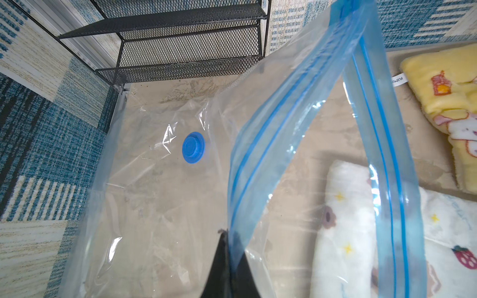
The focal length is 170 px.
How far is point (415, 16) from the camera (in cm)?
35.2
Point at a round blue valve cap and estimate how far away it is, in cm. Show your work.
Position in the image: (194, 142)
Edge pixels: (193, 132), (193, 163)
Apparent size = 163 - 132 = 31 px
Actual size ≈ 6.3 cm
Depth = focal length × actual size / apparent size = 170 × 6.3 / 31 = 34.5 cm
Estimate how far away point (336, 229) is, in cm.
26.9
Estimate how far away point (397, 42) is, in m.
0.397
